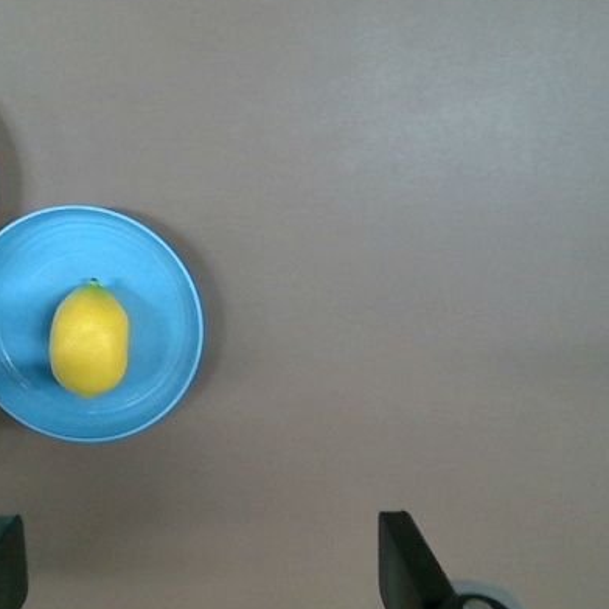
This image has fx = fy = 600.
Looking through the wrist camera, on which side of the gripper would you not find the lemon: left or right?
a: left
b: right
-> b
If the blue plate at (55,249) swapped spots with whatever lies at the centre of the frame, would the centre item head right or left?
a: right
b: left
-> b
